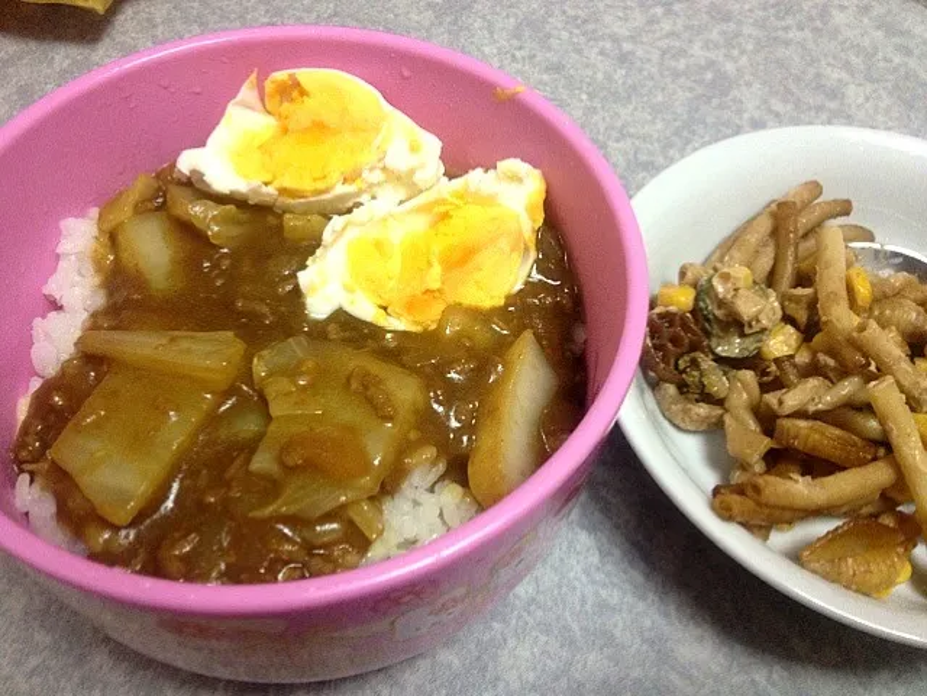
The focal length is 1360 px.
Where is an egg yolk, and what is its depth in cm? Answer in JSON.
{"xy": [439, 258], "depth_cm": 26.6}
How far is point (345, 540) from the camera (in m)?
0.231
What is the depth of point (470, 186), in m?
0.271
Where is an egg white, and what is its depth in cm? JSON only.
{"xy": [371, 184], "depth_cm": 27.4}
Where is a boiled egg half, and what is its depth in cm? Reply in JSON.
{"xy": [313, 147], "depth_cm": 27.5}
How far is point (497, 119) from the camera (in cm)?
27.2
